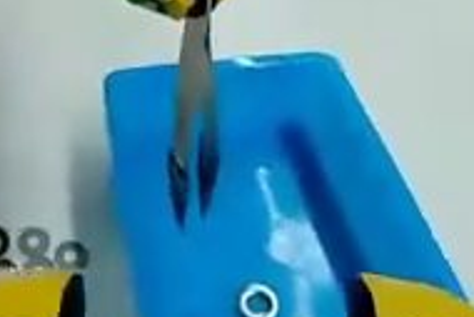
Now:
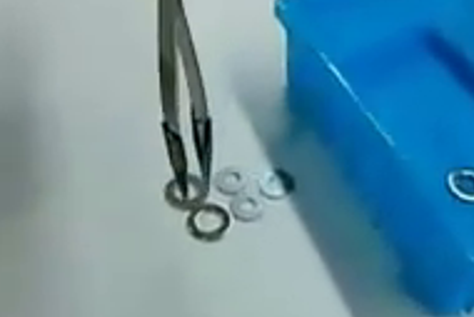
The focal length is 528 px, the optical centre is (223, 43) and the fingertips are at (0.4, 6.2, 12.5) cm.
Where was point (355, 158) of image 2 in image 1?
[137, 257]
